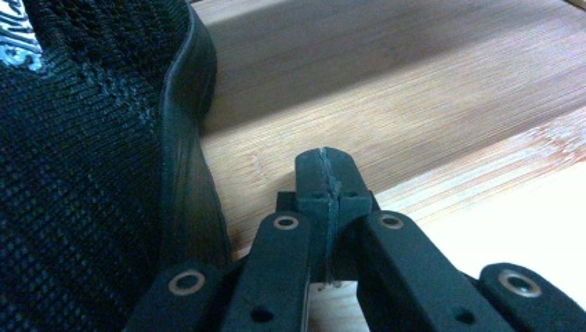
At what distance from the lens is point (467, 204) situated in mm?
108

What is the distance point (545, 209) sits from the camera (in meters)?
0.107

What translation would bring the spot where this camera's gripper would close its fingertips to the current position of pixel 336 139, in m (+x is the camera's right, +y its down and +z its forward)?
(0.009, -0.018, 0.018)

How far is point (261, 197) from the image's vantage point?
4.64 inches

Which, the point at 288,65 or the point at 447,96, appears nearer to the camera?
the point at 447,96

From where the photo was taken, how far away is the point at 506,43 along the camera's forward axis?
15.4 centimetres

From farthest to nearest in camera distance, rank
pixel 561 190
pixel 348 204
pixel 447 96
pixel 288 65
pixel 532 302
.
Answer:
pixel 288 65 > pixel 447 96 > pixel 561 190 > pixel 348 204 > pixel 532 302

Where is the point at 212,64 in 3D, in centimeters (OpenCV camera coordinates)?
(-4.2, -5.3, 15.7)

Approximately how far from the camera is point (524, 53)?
149mm

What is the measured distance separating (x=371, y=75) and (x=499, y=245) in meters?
0.093

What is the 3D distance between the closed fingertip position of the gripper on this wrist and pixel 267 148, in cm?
3.1

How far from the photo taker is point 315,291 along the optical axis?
0.287 ft

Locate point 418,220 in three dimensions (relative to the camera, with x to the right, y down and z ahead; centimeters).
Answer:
(4.5, 2.0, 10.6)

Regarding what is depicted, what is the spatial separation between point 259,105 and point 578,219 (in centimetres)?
13.2

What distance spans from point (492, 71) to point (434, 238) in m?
0.095

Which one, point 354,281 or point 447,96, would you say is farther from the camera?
point 447,96

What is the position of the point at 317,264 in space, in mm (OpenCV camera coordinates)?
(7, 27, 81)

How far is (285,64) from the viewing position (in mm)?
161

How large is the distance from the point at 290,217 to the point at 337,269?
2.3 centimetres

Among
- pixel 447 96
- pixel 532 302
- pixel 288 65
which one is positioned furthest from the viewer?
pixel 288 65

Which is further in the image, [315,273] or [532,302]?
[315,273]

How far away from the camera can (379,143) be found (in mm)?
127

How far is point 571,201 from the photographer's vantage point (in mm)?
108

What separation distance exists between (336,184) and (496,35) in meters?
0.145

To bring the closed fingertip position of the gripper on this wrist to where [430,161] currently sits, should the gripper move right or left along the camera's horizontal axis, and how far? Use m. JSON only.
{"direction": "right", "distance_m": 0.045}

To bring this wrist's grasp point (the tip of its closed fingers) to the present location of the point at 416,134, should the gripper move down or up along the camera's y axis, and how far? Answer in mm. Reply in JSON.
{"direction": "up", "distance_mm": 20}

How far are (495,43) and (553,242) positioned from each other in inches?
4.18
